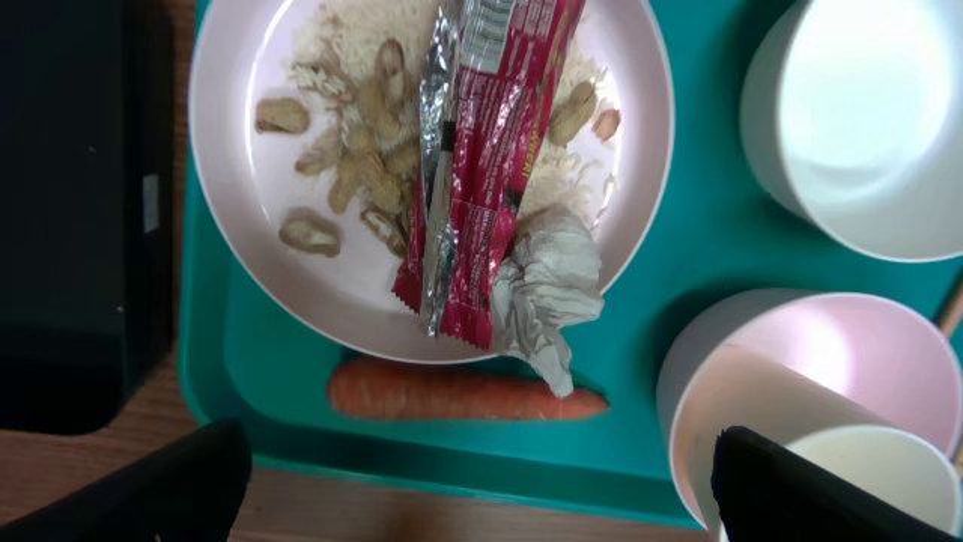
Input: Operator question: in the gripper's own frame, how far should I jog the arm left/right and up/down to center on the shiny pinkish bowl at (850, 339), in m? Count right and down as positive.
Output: [0.168, 0.053]
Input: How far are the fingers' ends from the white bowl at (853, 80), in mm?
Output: 226
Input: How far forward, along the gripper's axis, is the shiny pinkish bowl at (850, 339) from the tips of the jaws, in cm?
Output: 11.4
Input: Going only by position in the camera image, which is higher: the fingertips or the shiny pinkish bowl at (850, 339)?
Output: the shiny pinkish bowl at (850, 339)
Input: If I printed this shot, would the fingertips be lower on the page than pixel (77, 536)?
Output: no
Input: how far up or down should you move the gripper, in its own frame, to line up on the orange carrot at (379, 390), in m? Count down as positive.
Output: 0.065
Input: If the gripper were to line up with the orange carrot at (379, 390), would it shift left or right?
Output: left
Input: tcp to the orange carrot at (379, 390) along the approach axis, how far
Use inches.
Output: 3.7
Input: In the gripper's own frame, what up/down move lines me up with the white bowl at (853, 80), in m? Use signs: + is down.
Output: -0.055
